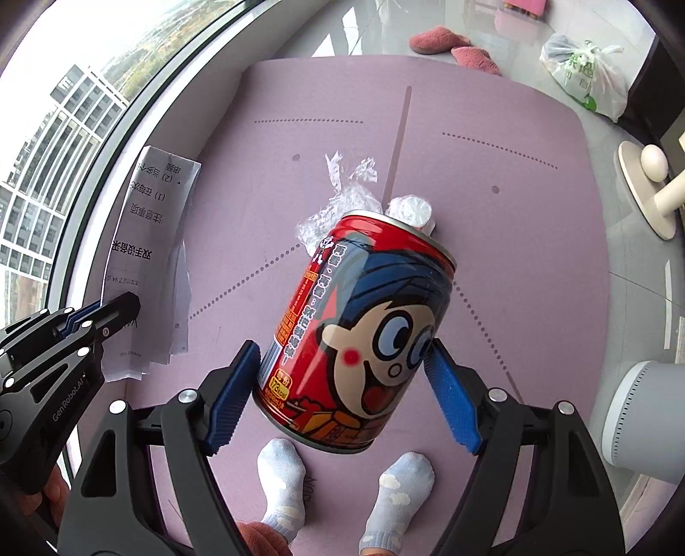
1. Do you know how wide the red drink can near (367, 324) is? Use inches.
It's about 2.0 inches across.
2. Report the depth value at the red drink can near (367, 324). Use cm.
The red drink can near (367, 324) sits about 7.7 centimeters away.
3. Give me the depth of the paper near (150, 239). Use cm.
The depth is 11.8 centimeters.
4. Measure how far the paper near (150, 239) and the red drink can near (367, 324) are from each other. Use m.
About 0.127 meters.
